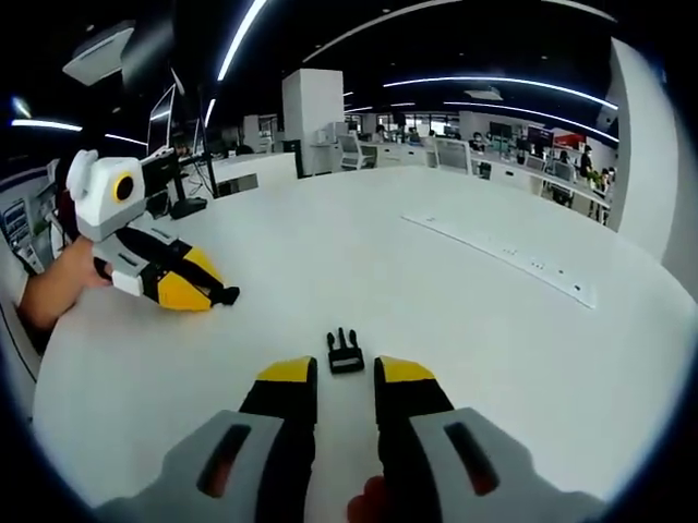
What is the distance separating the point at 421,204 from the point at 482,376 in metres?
0.34

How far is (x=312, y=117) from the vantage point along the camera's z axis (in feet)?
13.03

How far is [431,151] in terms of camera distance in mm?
2216

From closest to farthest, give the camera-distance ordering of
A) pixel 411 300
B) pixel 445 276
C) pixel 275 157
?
pixel 411 300
pixel 445 276
pixel 275 157

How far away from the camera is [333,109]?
4066mm

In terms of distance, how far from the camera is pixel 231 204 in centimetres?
47.8

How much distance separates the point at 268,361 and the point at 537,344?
0.631 feet

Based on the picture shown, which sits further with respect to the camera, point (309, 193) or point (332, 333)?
point (309, 193)

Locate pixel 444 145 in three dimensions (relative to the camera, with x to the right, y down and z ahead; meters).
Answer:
(0.941, -1.130, 1.904)

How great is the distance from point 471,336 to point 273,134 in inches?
227.38

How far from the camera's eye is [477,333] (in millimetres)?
141

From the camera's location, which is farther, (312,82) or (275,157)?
(312,82)

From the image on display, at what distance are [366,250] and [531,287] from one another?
18.5 cm

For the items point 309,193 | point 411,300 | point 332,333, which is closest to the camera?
point 332,333

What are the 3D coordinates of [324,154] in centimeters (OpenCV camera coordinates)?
(-47.2, -217.2, 430.9)

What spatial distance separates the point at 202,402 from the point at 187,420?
17mm

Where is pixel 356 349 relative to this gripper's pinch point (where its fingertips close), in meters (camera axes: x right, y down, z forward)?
(-0.006, -0.001, 0.007)

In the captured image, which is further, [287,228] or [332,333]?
[287,228]

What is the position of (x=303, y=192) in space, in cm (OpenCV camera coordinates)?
(-10.1, -15.8, 50.6)

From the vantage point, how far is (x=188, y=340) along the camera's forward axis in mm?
142

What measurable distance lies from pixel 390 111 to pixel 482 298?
18.433ft

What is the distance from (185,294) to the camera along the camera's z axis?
6.27 inches

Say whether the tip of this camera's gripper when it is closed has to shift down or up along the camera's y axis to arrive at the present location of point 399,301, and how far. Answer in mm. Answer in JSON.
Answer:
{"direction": "up", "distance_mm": 23}

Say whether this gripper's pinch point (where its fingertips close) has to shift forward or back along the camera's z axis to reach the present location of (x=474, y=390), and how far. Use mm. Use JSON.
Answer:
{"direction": "back", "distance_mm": 23}

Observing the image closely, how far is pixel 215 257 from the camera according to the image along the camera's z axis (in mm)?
258

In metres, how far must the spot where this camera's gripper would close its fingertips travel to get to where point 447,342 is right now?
0.06

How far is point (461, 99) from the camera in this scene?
3.72 meters
